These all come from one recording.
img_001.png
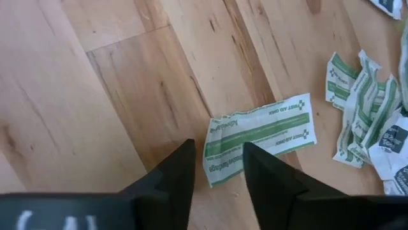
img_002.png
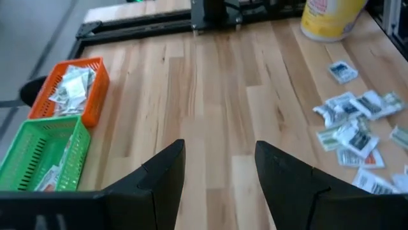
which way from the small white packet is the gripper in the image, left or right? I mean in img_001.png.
left
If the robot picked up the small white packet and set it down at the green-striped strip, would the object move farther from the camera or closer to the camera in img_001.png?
closer
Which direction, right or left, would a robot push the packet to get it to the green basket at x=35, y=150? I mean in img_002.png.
left
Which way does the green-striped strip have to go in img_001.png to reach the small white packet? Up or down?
up
